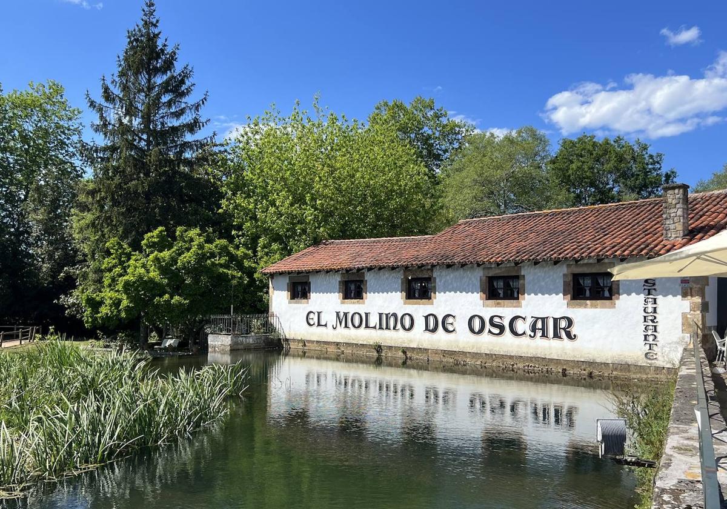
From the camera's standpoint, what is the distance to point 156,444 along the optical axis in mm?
8625

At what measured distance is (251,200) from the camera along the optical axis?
29891mm

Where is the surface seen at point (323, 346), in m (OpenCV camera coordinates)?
(-1.67, 3.79, 23.28)

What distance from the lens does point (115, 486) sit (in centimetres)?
688

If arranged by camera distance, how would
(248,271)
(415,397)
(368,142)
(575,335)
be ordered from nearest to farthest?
(415,397), (575,335), (248,271), (368,142)

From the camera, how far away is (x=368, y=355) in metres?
21.3

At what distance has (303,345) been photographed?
2397 cm

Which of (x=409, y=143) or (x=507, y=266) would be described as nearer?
(x=507, y=266)

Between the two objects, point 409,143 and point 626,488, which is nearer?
point 626,488

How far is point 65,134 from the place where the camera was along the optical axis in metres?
39.2

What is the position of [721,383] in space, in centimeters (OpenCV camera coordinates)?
(671, 243, 1056)

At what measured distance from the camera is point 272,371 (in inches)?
668

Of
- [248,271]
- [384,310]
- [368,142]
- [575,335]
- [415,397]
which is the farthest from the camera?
[368,142]

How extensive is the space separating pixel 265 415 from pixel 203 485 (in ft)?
12.3

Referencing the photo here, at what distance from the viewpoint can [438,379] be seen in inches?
603

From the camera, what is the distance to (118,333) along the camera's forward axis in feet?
90.6

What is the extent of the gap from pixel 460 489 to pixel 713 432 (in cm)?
280

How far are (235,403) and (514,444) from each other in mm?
5956

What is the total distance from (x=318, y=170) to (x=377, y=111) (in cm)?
2397

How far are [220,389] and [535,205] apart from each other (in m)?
34.7

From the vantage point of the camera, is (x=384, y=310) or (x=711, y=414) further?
(x=384, y=310)

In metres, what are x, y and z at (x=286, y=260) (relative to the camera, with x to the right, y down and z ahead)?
(-3.51, 0.29, 25.78)

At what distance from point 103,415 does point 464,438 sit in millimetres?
5441
